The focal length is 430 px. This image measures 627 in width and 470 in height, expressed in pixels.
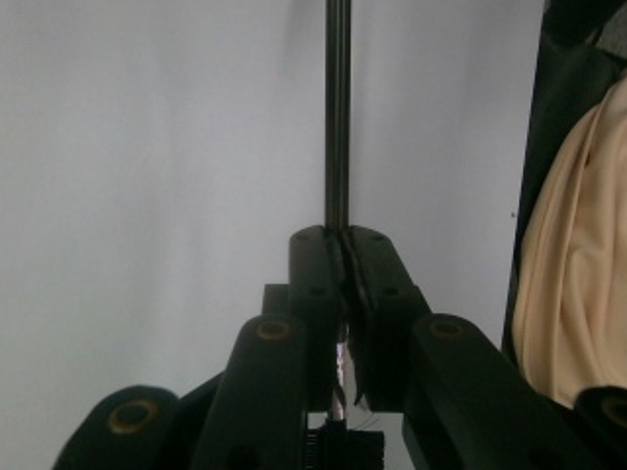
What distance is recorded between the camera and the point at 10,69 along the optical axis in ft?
0.595

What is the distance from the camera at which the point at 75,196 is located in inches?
7.02

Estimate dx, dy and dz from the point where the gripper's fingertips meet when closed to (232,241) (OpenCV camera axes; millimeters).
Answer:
(-42, -3, 74)

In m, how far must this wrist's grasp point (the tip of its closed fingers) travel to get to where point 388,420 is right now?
0.102

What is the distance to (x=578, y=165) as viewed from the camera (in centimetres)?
26.6

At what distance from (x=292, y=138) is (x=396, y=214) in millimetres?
61

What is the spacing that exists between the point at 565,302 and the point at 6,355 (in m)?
0.283

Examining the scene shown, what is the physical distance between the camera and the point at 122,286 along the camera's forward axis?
0.176 metres

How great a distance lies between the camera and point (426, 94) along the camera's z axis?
0.215 m

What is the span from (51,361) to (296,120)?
0.488 feet

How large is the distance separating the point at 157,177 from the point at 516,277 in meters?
0.220

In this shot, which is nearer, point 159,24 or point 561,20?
point 159,24

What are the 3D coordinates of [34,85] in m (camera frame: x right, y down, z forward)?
(-0.124, -0.067, 0.182)

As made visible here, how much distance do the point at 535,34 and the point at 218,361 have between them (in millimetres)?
233

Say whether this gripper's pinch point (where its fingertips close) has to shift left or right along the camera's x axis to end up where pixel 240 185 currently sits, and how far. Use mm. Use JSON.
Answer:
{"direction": "left", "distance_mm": 39}

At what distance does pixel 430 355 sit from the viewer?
65 millimetres

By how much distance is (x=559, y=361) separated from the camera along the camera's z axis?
0.255 metres

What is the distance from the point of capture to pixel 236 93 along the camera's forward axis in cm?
19.8

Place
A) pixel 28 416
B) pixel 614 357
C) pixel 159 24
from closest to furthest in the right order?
pixel 28 416 → pixel 159 24 → pixel 614 357

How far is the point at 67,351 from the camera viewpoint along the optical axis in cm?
16.9

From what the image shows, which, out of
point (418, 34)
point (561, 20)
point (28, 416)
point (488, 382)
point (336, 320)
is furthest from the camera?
point (561, 20)

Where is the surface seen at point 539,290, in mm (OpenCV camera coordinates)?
(136, 34, 261)

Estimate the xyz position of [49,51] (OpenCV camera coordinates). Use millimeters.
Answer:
(-120, -83, 186)

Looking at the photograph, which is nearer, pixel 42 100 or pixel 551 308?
pixel 42 100

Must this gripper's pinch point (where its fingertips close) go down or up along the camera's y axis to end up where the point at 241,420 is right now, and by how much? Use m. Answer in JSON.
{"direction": "down", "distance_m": 0.017}

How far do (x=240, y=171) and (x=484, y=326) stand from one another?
134mm
